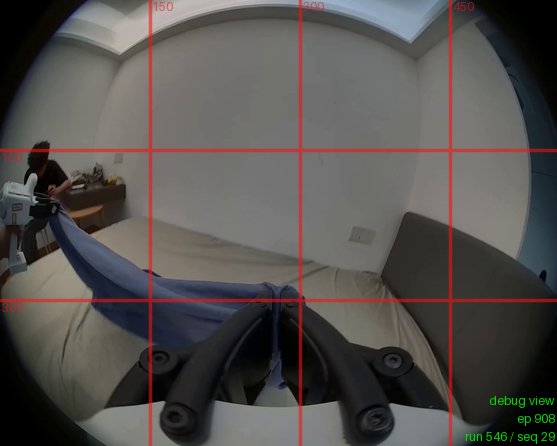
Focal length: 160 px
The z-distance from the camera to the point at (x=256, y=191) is 38.6 inches.
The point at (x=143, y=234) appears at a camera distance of 33.3 inches.
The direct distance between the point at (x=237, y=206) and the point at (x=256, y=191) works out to 6.3 inches.
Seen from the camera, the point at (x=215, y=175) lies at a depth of 38.5 inches.
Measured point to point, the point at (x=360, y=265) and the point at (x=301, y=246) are 17.8 inches apart.
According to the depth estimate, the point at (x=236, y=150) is 36.4 inches from the camera.
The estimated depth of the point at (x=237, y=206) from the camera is 40.0 inches.
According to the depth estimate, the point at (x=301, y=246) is 41.0 inches from the camera.
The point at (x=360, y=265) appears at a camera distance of 41.0 inches.
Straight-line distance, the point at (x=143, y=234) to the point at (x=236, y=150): 32.4 inches.
